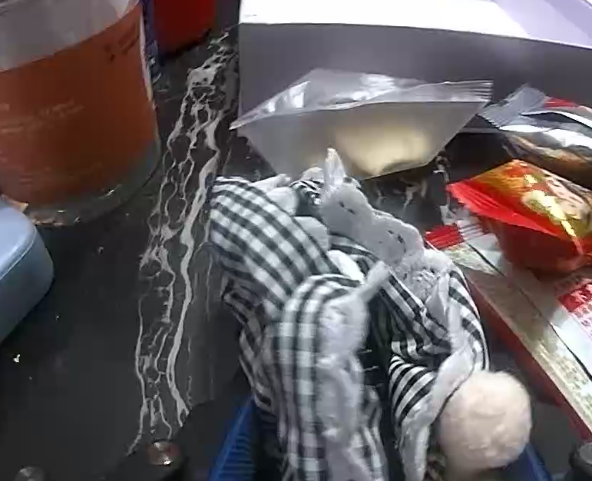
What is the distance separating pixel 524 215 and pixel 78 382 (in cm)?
15.2

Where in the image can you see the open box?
(430, 19)

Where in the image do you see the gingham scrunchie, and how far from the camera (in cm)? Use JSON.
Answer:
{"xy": [330, 325], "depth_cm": 8.6}

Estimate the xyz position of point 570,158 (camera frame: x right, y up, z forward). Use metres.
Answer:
(0.097, 0.030, 0.146)

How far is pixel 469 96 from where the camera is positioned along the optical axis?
158 millimetres

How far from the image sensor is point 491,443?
0.07 metres

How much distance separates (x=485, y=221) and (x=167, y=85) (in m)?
0.20

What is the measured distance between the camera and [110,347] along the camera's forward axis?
14.7 cm

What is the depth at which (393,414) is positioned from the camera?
3.64 inches

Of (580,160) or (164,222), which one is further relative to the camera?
(164,222)

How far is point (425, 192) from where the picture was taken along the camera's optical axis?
0.648 feet

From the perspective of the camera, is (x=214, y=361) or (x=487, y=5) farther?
(x=487, y=5)

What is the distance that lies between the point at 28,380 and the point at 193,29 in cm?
23.2

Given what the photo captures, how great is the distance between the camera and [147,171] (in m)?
0.20

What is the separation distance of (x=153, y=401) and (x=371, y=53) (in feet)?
0.53

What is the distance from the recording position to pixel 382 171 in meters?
0.19

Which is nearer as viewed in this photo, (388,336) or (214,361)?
(388,336)

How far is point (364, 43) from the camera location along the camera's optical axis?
0.19 m

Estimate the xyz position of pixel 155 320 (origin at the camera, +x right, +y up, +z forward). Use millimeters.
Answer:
(-48, -27, 155)
